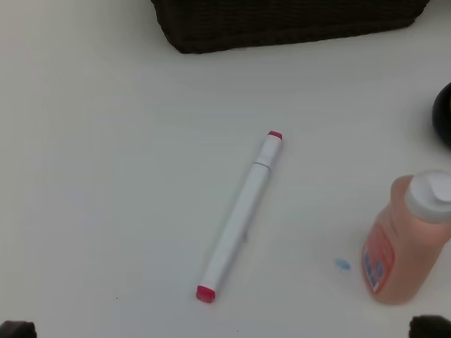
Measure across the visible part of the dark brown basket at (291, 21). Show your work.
Actual size ≈ 23.3 cm
Edge pixels: (157, 16), (417, 16)
Size in pixels = 417 - 157 = 260 px
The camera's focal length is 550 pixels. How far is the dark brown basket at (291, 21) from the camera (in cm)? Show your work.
Depth = focal length * actual size / size in pixels = 550 * 23.3 / 260 = 49.3 cm
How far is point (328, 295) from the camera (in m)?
0.370
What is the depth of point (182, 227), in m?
0.400
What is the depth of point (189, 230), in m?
0.398
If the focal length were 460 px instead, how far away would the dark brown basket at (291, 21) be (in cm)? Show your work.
Depth = focal length * actual size / size in pixels = 460 * 23.3 / 260 = 41.2 cm
